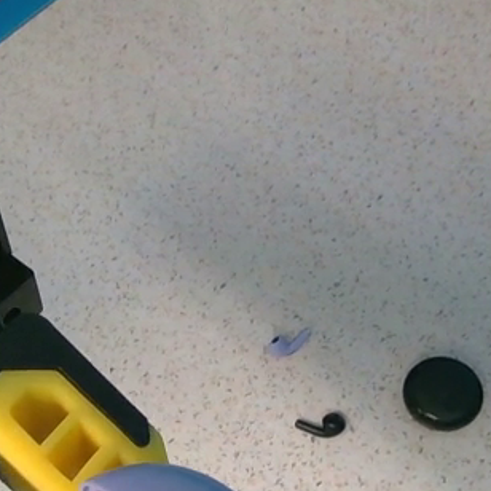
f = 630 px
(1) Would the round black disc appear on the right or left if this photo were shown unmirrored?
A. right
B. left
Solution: A
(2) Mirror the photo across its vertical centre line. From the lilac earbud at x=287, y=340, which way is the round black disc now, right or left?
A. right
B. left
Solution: B
